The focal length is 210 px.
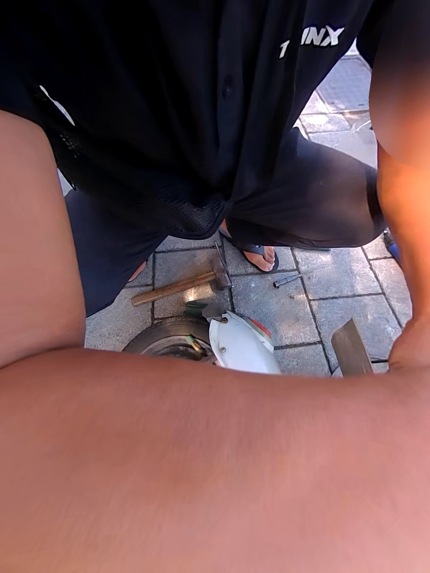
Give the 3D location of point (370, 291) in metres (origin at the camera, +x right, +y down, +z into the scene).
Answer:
(0.506, 0.017, 0.687)

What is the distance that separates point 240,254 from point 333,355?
0.425 meters

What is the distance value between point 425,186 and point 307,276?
0.483m

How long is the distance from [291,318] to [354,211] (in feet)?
1.275

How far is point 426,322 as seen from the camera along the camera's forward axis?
248 mm

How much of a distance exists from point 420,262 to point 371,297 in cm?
49.4

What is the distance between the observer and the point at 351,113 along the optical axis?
1.071 metres

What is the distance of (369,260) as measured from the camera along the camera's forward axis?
2.396 ft

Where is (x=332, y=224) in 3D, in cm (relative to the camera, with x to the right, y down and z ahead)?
(19.6, -10.3, 35.3)

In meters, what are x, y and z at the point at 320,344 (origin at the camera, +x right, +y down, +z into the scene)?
(0.309, 0.170, 0.619)

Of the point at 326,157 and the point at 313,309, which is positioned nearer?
the point at 326,157

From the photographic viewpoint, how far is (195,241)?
30.44 inches

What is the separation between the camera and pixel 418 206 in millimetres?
246

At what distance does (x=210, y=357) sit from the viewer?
39.8 cm

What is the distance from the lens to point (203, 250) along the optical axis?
76.5cm

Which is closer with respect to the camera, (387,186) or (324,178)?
(387,186)

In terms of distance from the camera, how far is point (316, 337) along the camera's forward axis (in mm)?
628

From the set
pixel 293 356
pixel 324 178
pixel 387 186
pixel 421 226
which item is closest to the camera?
pixel 421 226

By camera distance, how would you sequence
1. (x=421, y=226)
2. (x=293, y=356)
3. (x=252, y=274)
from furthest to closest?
(x=252, y=274) → (x=293, y=356) → (x=421, y=226)

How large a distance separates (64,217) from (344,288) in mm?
775

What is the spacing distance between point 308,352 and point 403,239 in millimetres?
428

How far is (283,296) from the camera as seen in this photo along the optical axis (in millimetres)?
688
